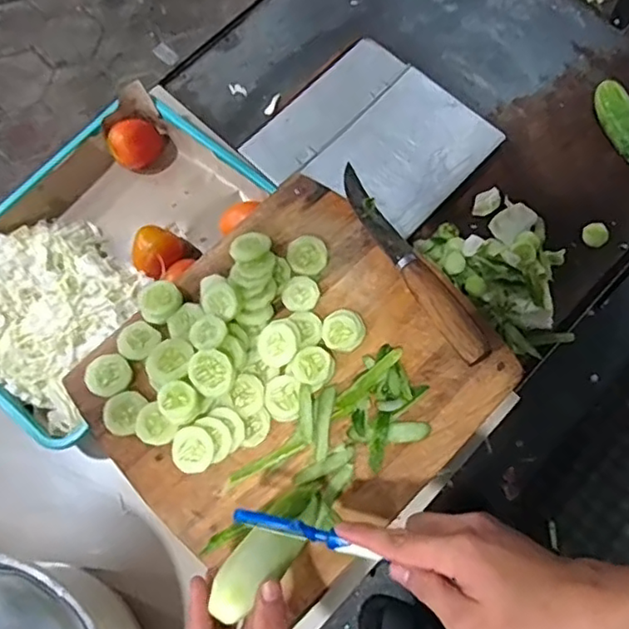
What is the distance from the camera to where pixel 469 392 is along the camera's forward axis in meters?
0.489

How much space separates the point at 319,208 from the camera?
0.558 meters

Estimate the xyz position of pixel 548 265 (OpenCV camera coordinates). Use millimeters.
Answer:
(272, -57, 669)

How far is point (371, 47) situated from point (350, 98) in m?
0.078

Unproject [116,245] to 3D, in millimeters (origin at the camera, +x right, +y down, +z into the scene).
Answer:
(-226, -80, 731)

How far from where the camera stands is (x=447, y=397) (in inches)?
19.33

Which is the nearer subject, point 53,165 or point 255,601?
point 255,601

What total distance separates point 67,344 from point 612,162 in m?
0.653

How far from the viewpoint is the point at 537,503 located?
1.362m

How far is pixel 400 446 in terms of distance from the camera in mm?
485

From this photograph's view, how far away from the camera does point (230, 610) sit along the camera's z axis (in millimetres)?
375

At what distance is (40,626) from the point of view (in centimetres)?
45.4

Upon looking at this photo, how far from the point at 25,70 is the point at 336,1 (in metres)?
1.564

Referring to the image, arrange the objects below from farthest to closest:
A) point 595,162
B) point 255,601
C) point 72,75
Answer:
point 72,75 → point 595,162 → point 255,601

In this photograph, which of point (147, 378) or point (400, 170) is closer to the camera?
point (147, 378)

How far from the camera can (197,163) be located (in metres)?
0.749

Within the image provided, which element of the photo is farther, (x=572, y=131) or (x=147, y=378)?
(x=572, y=131)

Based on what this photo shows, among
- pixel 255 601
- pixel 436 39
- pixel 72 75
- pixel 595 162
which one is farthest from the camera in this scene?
pixel 72 75

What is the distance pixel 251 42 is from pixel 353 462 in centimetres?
59.7

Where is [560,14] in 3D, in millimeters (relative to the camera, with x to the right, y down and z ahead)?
(330, -401, 773)

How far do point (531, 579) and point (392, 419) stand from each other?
0.172m

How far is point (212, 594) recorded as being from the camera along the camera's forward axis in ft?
1.245

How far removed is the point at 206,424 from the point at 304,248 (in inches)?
6.82
